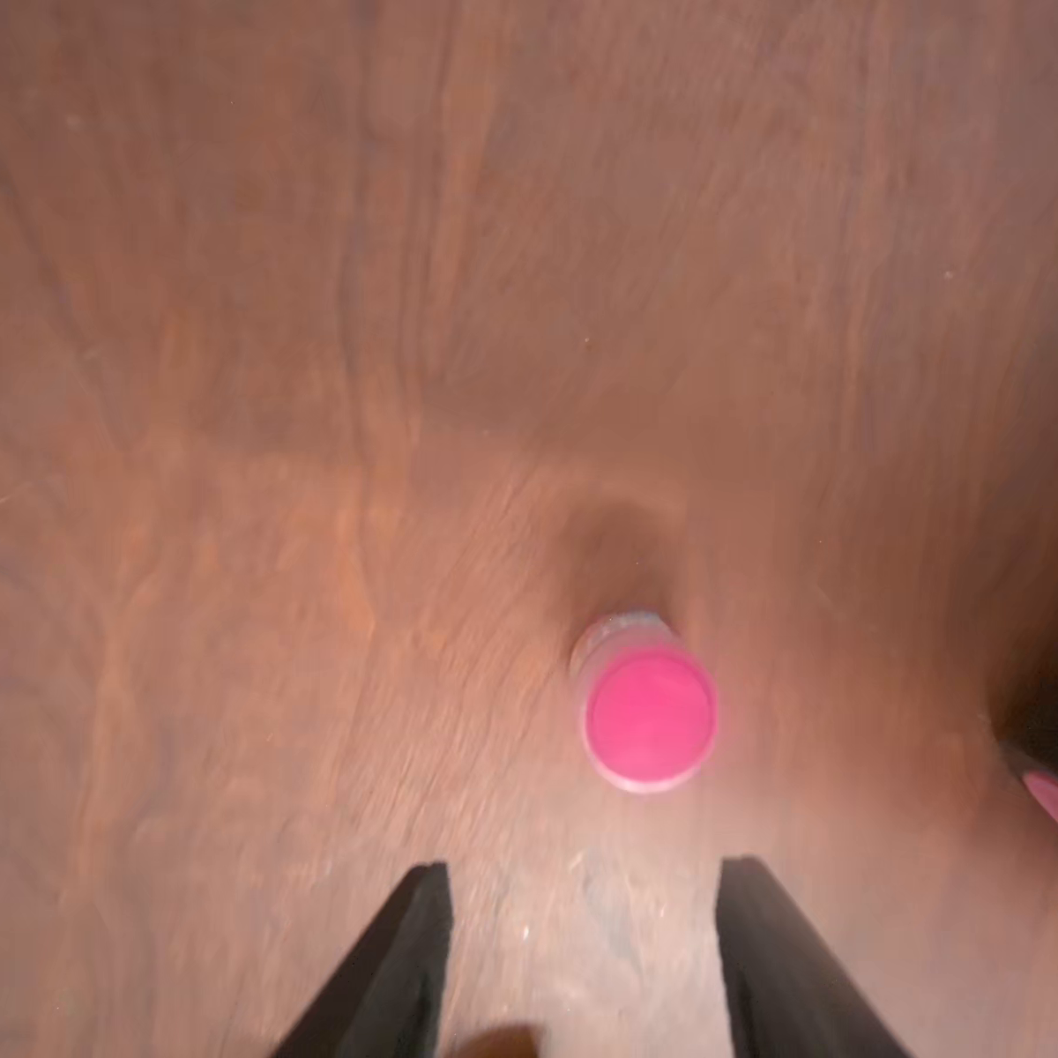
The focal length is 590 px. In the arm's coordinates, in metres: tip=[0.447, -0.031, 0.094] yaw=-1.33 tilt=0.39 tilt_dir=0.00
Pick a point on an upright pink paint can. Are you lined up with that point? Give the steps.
Upright pink paint can: at (647, 718)
Going straight down, the gripper lands at: (566, 701)
Offset right in the image ≈ 0.017 m
Offset up in the image ≈ 0.007 m (measured in the arm's xy plane; from this camera angle, the point appears below the landing spot)
Image right, in the arm's axes = (cos(yaw), sin(yaw)) = (cos(-1.33), sin(-1.33)) = (0.238, -0.971)
Image up, in the arm's axes = (-sin(yaw), cos(yaw)) = (0.971, 0.238)
Move = offset right · image right + offset up · image up = 0.017 · (0.238, -0.971) + 0.007 · (0.971, 0.238) = (0.011, -0.015) m
Target = tip + move = (0.447, -0.031) + (0.011, -0.015) = (0.458, -0.046) m
Length of the move = √(0.011² + (-0.015)²) = 0.019 m
Lined up (within 0.02 m)? 0.019 < 0.02, so yes
